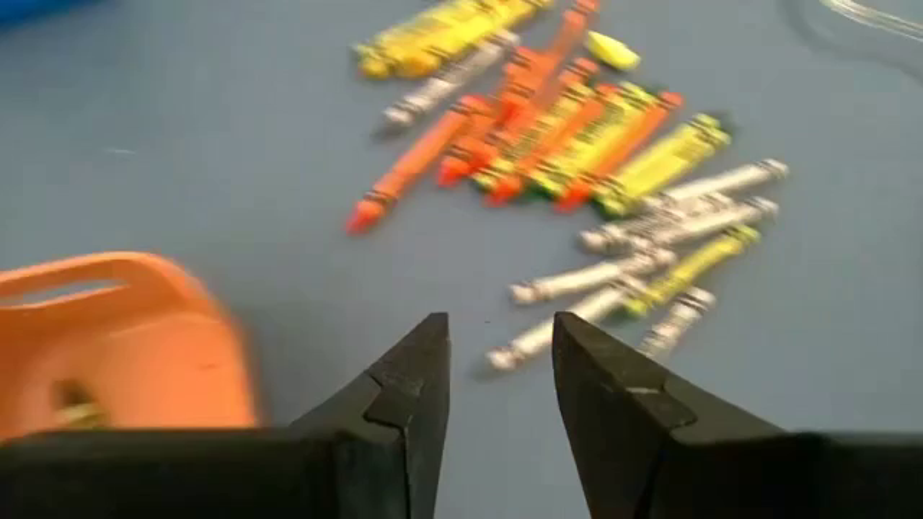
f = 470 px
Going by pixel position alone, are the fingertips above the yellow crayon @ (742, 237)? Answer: No.
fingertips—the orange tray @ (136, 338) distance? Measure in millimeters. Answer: The orange tray @ (136, 338) is 171 millimeters away.
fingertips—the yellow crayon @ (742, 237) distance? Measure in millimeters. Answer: The yellow crayon @ (742, 237) is 180 millimeters away.
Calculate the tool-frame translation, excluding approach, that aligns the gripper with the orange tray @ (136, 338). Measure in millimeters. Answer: Move the gripper 147 millimeters left and 45 millimeters down.
